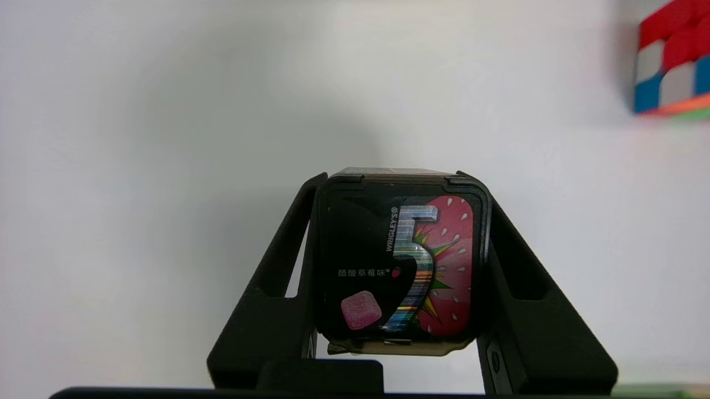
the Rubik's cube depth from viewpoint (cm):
17.9
